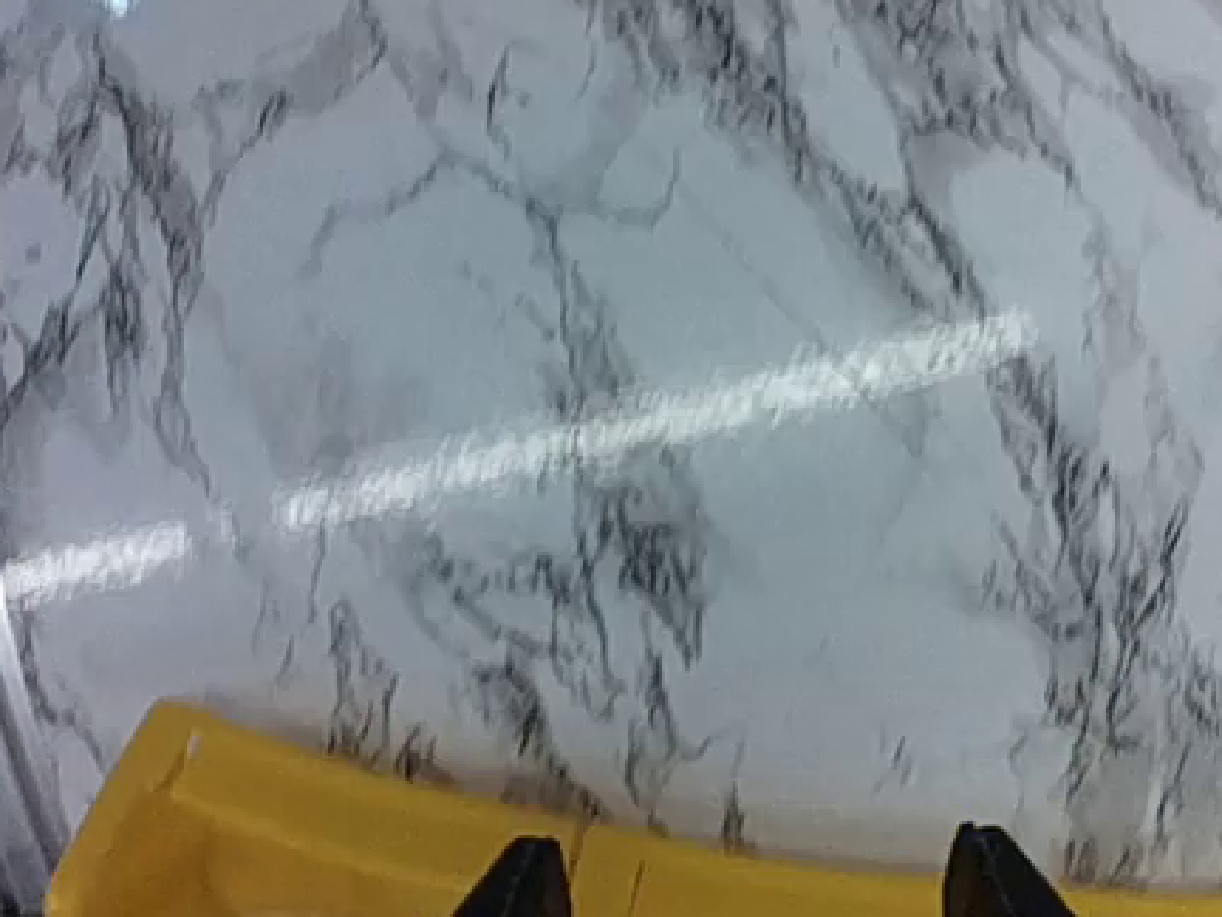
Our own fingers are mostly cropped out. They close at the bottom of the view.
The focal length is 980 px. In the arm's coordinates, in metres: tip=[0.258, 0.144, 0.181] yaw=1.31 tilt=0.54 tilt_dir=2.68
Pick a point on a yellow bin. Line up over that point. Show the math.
Yellow bin: at (250, 884)
Where the gripper would land: (679, 625)
Gap right in the picture ≈ -0.132 m
Gap up in the picture ≈ -0.083 m
Picture right, in the arm's axes = (cos(yaw), sin(yaw)) = (cos(1.31), sin(1.31)) = (0.258, 0.966)
Picture up, in the arm's axes = (-sin(yaw), cos(yaw)) = (-0.966, 0.258)
Move = gap right × picture right + gap up × picture up = -0.132 × (0.258, 0.966) + (-0.083) × (-0.966, 0.258) = (0.046, -0.149) m
Goal = tip + move = (0.258, 0.144) + (0.046, -0.149) = (0.304, -0.005) m
Distance to move = √(0.046² + (-0.149)²) = 0.156 m
Lined up before the move (within 0.02 m)? 0.156 ≥ 0.02, so no
